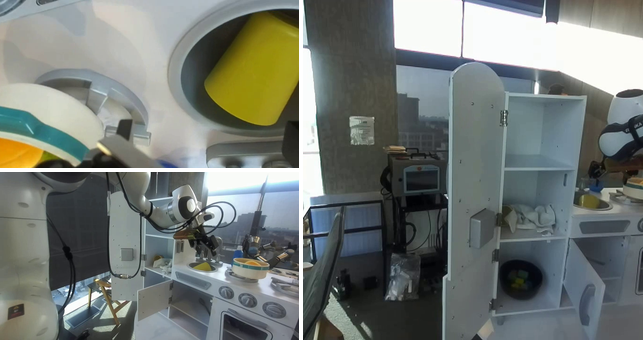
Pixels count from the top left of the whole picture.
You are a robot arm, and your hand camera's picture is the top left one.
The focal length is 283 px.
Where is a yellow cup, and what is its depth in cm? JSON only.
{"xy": [263, 70], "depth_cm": 22.8}
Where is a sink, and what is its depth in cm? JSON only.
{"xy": [175, 70], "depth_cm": 24.2}
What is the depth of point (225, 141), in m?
0.310
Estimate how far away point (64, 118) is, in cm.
22.6
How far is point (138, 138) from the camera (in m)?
0.283
